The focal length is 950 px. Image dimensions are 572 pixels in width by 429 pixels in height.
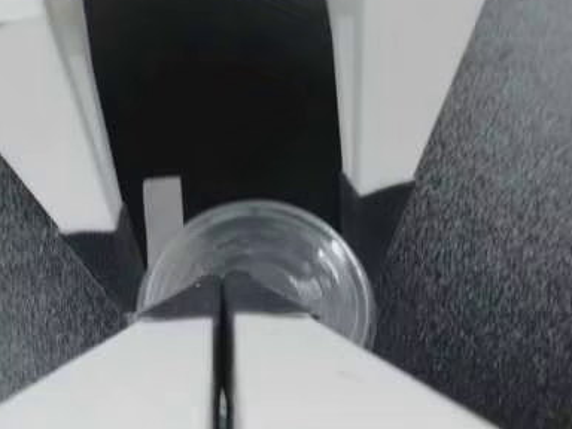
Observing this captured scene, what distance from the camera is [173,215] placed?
0.218 m

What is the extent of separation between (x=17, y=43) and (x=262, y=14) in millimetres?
103

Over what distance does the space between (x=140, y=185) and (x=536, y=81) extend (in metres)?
0.096

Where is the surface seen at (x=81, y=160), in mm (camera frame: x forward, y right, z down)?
(158, -34, -9)

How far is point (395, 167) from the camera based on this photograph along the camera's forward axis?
16.7cm

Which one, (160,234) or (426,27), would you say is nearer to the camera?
(426,27)

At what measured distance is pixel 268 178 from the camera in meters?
0.221

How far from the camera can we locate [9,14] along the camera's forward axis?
0.451ft

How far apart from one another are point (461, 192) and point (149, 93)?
7.7 cm

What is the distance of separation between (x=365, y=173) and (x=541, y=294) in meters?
0.068

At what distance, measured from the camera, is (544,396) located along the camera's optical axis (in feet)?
0.677

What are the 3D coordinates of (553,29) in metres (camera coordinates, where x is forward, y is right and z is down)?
(0.236, 0.064, -0.044)

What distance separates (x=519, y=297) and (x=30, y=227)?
111 millimetres

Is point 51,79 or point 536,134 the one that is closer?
point 51,79

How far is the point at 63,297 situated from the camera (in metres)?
0.210

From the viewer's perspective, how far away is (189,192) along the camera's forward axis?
0.720 feet

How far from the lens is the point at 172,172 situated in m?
0.221

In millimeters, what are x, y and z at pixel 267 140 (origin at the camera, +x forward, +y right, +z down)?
(224, -4, -17)

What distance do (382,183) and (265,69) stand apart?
7.1 centimetres

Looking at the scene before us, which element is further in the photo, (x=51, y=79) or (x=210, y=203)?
(x=210, y=203)

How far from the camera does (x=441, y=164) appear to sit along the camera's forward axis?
0.734 feet
